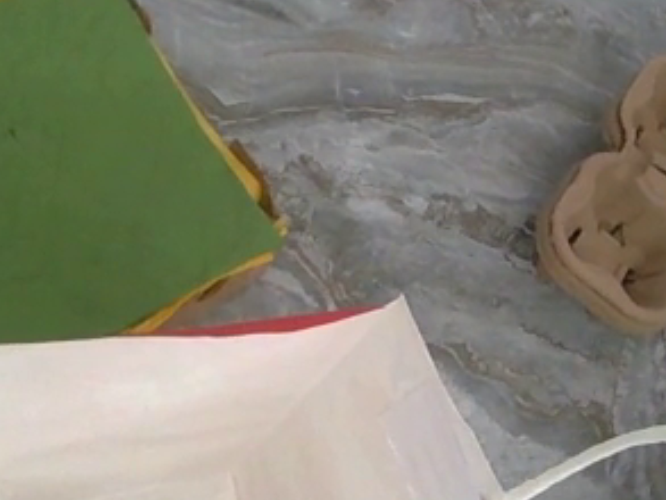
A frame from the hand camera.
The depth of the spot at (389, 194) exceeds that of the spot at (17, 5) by 3.6 inches.
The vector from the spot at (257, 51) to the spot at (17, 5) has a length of 6.3 inches.
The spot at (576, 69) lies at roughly 26.6 inches from the camera.
